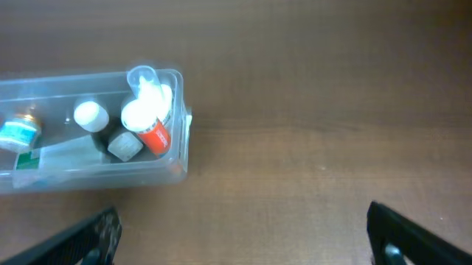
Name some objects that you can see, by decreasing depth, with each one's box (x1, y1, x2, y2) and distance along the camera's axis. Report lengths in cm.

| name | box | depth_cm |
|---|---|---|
| clear plastic bin | [0, 69, 192, 194] | 33.7 |
| white bottle | [74, 99, 109, 132] | 26.1 |

